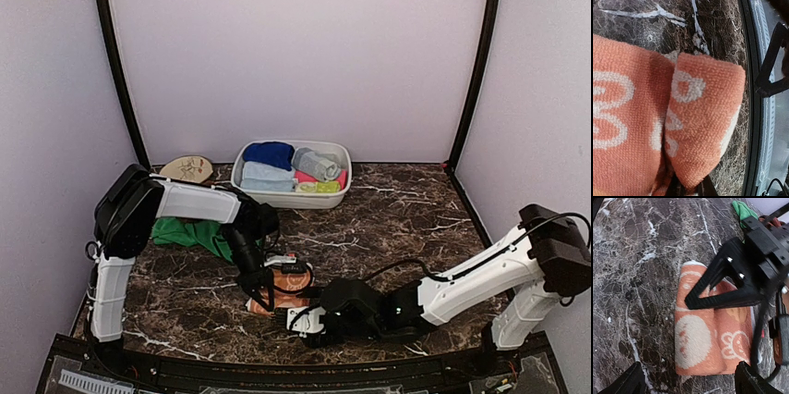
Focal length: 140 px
Operator: Work out how far left or right the orange towel near (701, 351) is from the claw. Report lengths in inches.
Robot: right by 0.4
Operator: How much more forward travel do the fingers need to be level with the orange towel near (701, 351)? Report lengths in inches.
Robot: 1.1
